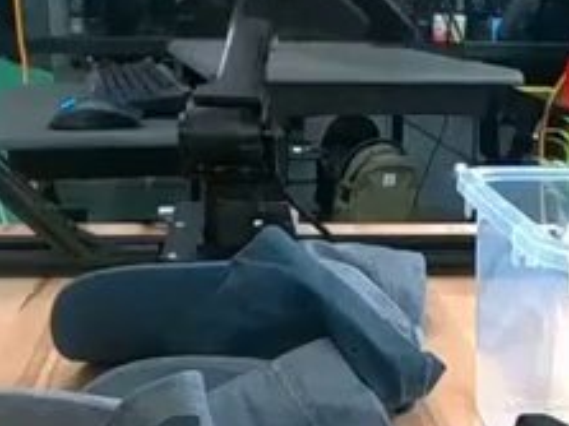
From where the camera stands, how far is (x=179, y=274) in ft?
1.602

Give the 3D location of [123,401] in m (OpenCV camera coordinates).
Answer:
(-0.065, 0.076, 0.325)

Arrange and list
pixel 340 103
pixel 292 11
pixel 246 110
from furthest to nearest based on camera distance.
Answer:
pixel 340 103
pixel 246 110
pixel 292 11

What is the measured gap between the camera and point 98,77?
1358mm

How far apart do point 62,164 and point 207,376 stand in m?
0.700

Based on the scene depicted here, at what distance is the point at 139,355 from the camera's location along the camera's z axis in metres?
0.516

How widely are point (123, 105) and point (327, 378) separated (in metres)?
0.775

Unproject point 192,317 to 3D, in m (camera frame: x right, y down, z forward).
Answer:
(-0.055, 0.063, 0.493)

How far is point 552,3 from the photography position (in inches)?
150.87

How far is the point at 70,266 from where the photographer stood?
75.5 cm

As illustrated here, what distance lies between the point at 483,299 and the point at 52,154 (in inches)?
30.36

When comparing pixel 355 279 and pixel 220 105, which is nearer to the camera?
pixel 355 279

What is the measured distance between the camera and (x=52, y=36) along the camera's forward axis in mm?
3667

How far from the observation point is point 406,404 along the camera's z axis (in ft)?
1.629

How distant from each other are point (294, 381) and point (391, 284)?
0.113 metres

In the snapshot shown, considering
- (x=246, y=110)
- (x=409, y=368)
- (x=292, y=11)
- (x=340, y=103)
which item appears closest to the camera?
(x=409, y=368)

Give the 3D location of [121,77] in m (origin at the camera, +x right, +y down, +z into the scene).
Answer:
(-0.260, -0.212, 1.346)

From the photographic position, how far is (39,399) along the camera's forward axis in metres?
0.347

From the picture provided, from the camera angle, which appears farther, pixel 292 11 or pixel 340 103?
pixel 340 103

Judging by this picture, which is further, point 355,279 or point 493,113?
point 493,113

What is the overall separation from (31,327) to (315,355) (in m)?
0.273

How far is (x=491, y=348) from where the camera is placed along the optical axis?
465 millimetres

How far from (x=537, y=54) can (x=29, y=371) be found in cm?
348.8
